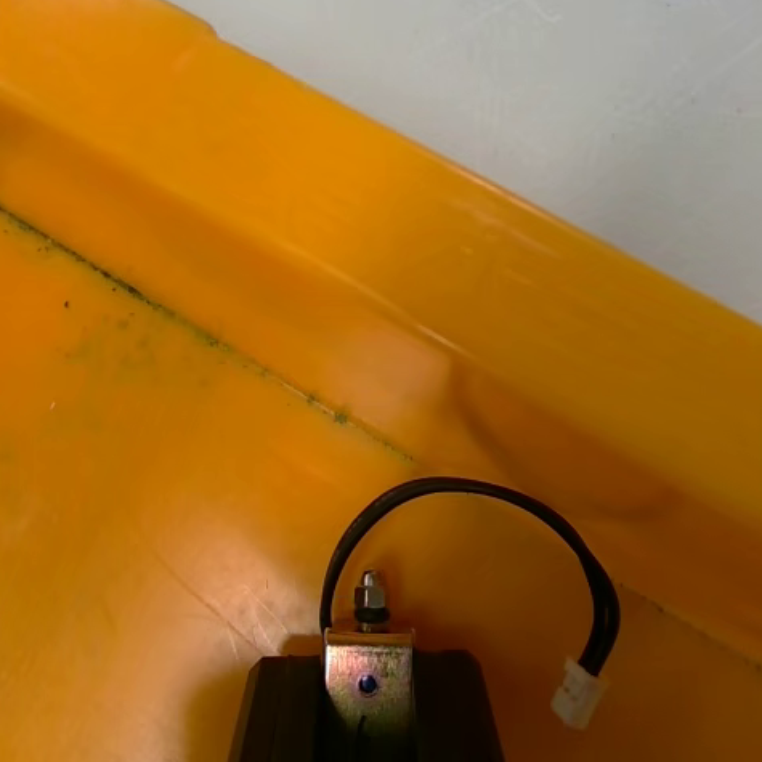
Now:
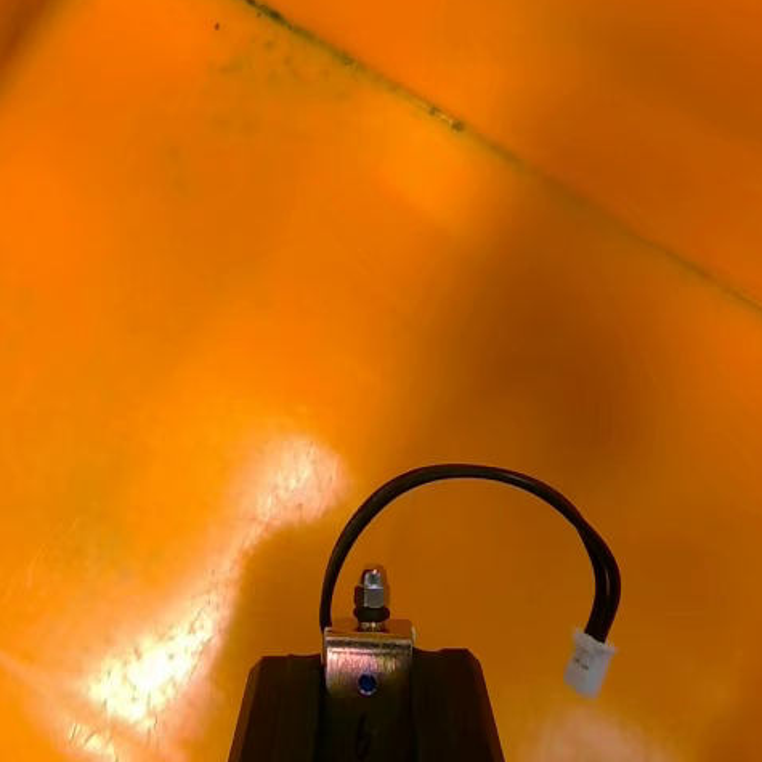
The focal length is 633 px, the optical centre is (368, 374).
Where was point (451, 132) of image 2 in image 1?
[334, 424]
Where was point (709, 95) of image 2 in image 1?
[594, 498]
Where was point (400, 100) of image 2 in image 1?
[272, 386]
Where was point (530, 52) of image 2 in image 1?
[376, 394]
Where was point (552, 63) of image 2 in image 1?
[404, 410]
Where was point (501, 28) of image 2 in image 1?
[335, 368]
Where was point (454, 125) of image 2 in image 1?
[337, 418]
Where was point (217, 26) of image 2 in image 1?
[66, 304]
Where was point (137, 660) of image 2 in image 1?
out of view
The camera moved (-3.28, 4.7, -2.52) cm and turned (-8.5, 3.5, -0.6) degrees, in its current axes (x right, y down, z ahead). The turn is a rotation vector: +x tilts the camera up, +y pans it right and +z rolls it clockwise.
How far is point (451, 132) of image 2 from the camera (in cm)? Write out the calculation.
Same point in image 1: (334, 424)
Lens distortion: small
Without the rotation = (334, 424) rotated by (8.5, -3.5, 0.6) degrees = (295, 329)
Parallax in y = 329 - 132 = 197 px
Pixels from centre = 329 - 374 = -45 px
Depth = (focal length * move down - pixels from centre * move ahead) / parallax = (633 * 4.7 - (-45) * (-2.52)) / 197 = (2975.1 - 113.4) / 197 = 2861.7 / 197 = 14.5 cm
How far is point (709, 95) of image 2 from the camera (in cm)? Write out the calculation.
Same point in image 1: (594, 498)
Lens distortion: small
Without the rotation = (594, 498) rotated by (8.5, -3.5, 0.6) degrees = (547, 403)
Parallax in y = 403 - 95 = 308 px
Pixels from centre = 403 - 374 = 29 px
Depth = (focal length * move down - pixels from centre * move ahead) / parallax = (633 * 4.7 - 29 * (-2.52)) / 308 = (2975.1 - (-73.08)) / 308 = 3048.18 / 308 = 9.9 cm
